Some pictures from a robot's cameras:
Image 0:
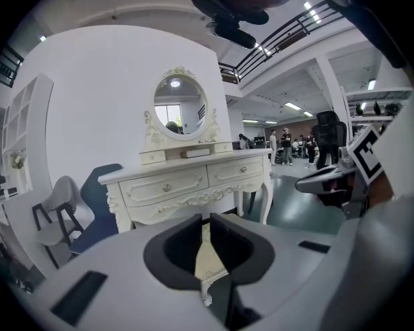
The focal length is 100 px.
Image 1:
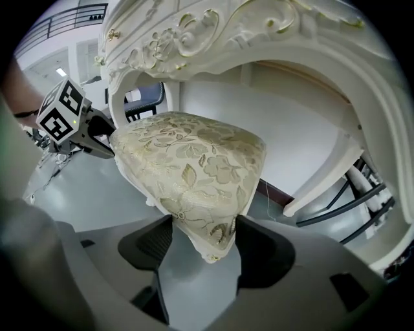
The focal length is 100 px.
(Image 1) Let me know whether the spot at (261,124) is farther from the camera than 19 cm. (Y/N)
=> Y
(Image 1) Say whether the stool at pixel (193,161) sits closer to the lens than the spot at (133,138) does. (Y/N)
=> Y
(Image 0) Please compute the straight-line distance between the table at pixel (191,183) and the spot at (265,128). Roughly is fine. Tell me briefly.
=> Around 604 cm, point to point.
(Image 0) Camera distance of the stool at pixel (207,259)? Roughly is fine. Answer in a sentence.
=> The camera is 57 cm from the stool at pixel (207,259).
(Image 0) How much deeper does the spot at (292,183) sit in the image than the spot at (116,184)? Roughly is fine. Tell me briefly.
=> 140 cm, approximately.
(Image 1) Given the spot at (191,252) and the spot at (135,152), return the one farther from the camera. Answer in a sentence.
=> The spot at (191,252) sits farther back.
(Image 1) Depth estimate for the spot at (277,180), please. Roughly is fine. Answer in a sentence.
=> The depth is 48 cm.
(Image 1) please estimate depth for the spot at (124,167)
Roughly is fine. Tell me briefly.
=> Looks like 13 cm.
